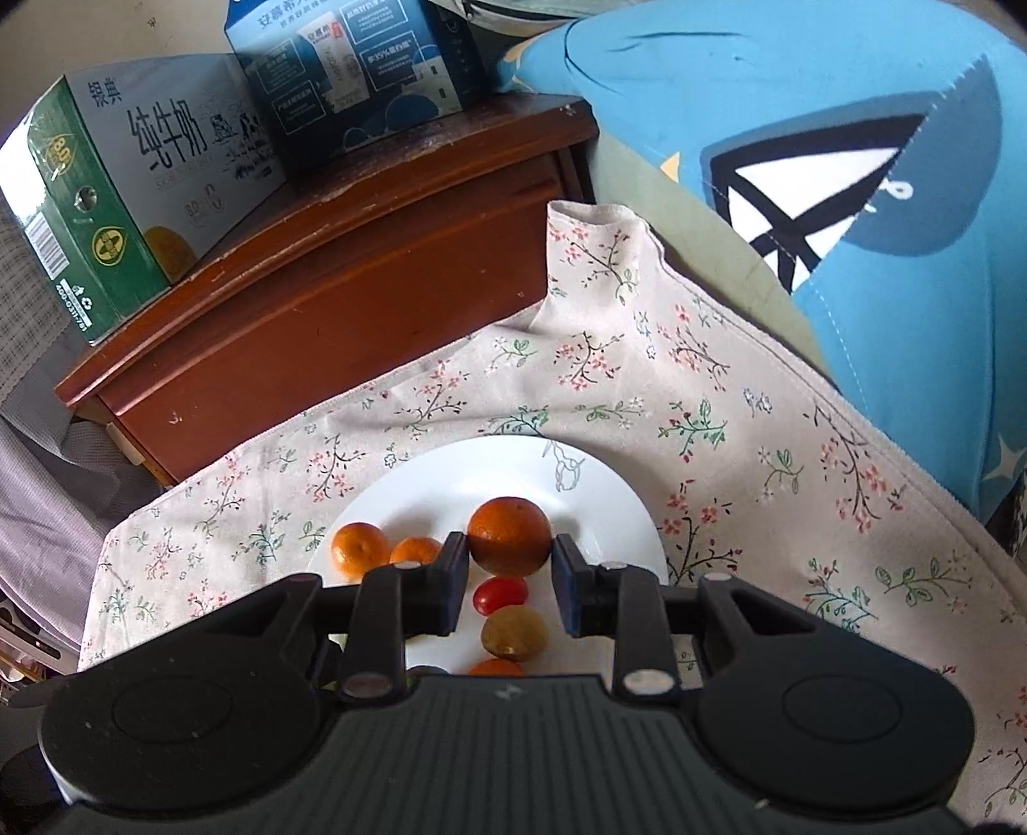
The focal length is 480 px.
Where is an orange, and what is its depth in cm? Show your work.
Position in the image: (508, 532)
Edges: (506, 576), (511, 497)
Size in pixels = sqrt((511 - 506)^2 + (576 - 497)^2) = 79 px
True size ≈ 2.4 cm
Distance = focal length * true size / size in pixels = 480 * 2.4 / 79 = 14.6 cm
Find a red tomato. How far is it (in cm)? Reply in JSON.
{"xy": [497, 593], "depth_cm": 21.5}
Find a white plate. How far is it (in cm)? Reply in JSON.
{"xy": [429, 497], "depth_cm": 28.6}
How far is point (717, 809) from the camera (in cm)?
3.4
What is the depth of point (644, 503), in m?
0.246
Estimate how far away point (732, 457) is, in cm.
23.9
